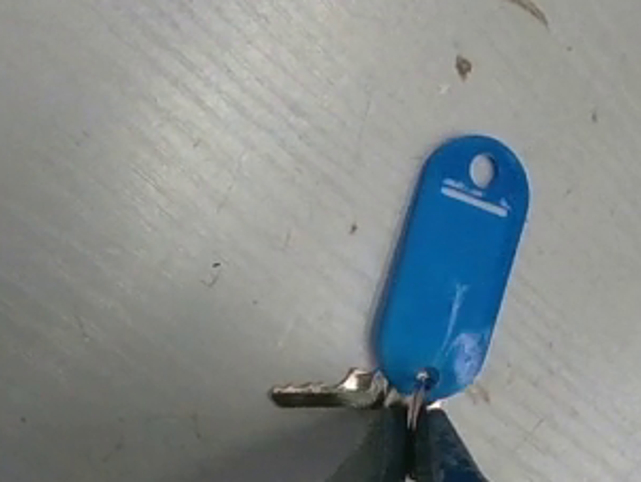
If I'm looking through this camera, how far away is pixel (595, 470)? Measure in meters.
0.163 m.

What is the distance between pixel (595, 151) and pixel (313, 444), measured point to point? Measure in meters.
0.077 m.

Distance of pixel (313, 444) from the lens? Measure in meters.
0.145 m.

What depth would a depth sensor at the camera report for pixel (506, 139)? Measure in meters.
0.153 m.

